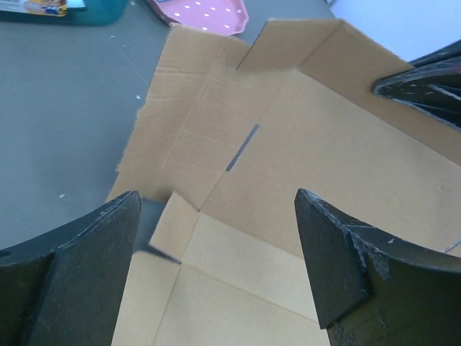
TCP approach distance the box at pixel (243, 124)	12.2 cm
hand lateral shift for the box at pixel (243, 124)	2.4 cm right
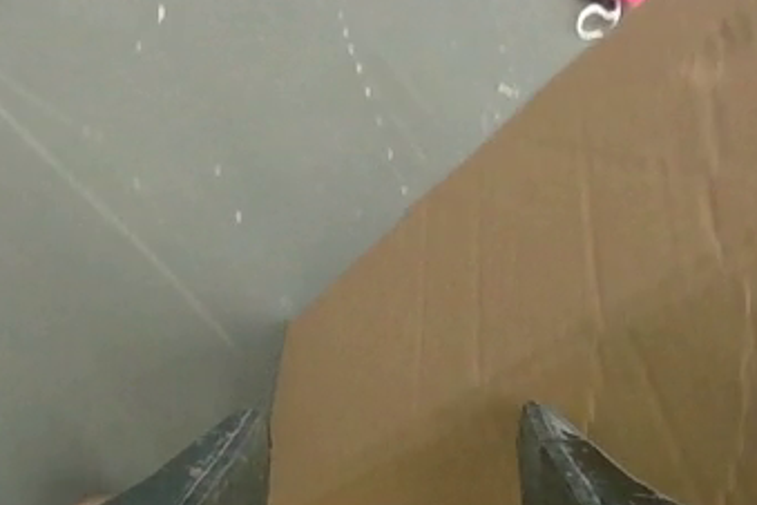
hand lateral shift for the box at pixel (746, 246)	4.8 cm right
